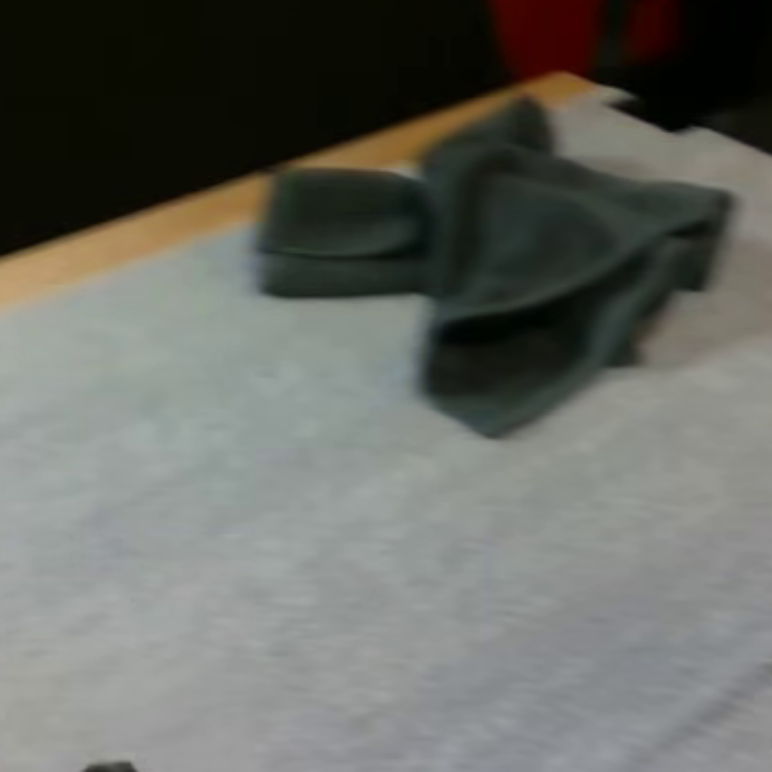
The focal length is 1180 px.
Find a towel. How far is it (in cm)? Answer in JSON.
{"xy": [546, 260], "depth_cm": 61.8}
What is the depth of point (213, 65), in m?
0.86
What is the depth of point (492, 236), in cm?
62.1
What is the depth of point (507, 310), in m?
0.57
